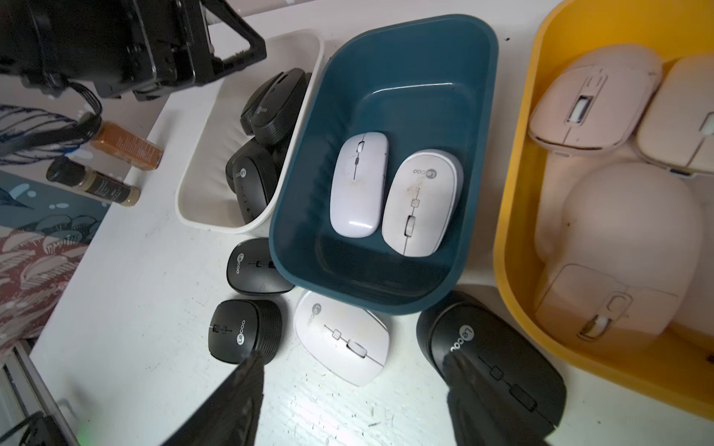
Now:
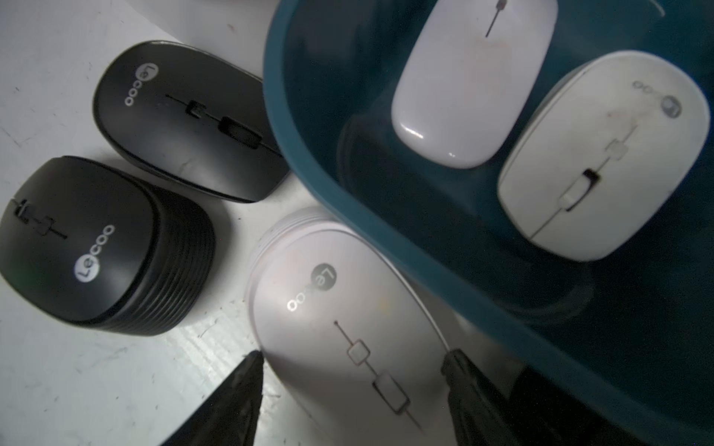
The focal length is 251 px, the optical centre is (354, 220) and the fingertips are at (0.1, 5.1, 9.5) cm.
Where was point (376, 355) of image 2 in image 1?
[344, 333]
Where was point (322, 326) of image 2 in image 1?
[320, 329]
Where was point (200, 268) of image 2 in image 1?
[277, 327]
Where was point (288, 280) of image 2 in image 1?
[305, 316]
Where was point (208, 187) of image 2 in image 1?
[272, 291]
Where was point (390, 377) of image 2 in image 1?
[353, 341]
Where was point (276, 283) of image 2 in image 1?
[301, 319]
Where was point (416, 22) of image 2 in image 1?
[329, 183]
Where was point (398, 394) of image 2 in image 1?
[360, 348]
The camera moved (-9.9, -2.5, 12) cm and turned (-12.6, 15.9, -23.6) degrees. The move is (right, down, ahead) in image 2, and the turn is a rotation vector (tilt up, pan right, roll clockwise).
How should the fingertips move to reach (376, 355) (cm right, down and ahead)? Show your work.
Match in image 1: (344, 333)
Lens distortion: small
Corrected for the turn = (344, 333) rotated by (12.6, -15.9, 23.6) degrees = (242, 251)
Disparity in x = 242 − 376 = -134 px
Pixels from centre = 242 − 354 = -112 px
Depth = (focal length × move right − pixels from centre × move ahead) / disparity = (251 × (-9.9) − (-112) × 12) / (-134) = (-2484.9 − (-1344)) / (-134) = -1140.9 / (-134) = 8.5 cm
Right of the camera ≈ 0.8 cm
Down from the camera ≈ 4.3 cm
Offset = (right, down, depth) − fingertips = (0.8, 4.3, 8.5) − (0.1, 5.1, 9.5) = (0.7, -0.8, -1.0) cm
Between the fingers? maybe
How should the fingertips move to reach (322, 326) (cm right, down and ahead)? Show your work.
Match in image 1: (320, 329)
Lens distortion: small
Corrected for the turn = (320, 329) rotated by (12.6, -15.9, 23.6) degrees = (218, 239)
Disparity in x = 218 − 322 = -104 px
Pixels from centre = 218 − 354 = -136 px
Depth = (focal length × move right − pixels from centre × move ahead) / disparity = (251 × (-9.9) − (-136) × 12) / (-104) = (-2484.9 − (-1632)) / (-104) = -852.9 / (-104) = 8.2 cm
Right of the camera ≈ -1.0 cm
Down from the camera ≈ 3.2 cm
Offset = (right, down, depth) − fingertips = (-1.0, 3.2, 8.2) − (0.1, 5.1, 9.5) = (-1.1, -1.9, -1.3) cm
Between the fingers? no
